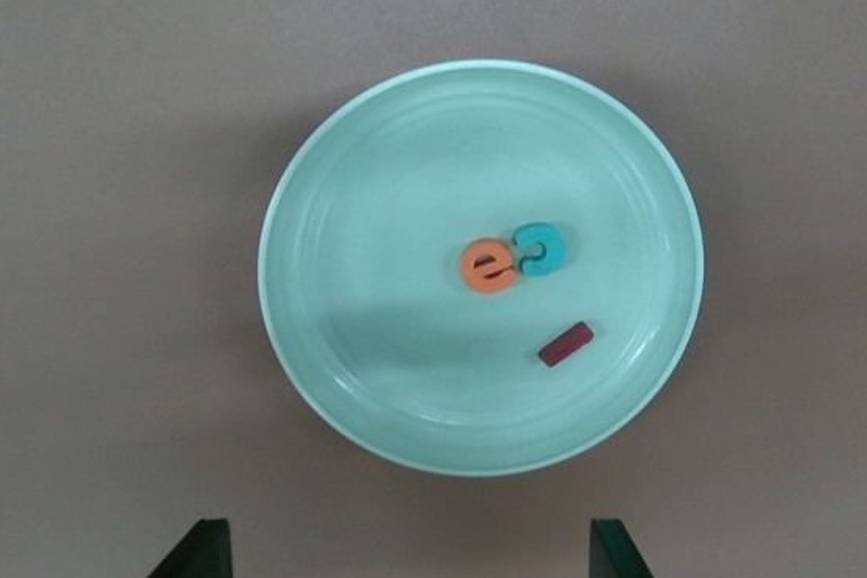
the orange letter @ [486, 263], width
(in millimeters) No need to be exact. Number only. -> 24
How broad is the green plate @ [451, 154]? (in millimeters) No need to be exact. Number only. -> 193
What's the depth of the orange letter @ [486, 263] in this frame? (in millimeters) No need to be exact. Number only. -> 282
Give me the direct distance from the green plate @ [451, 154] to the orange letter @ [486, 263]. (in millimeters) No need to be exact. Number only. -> 51
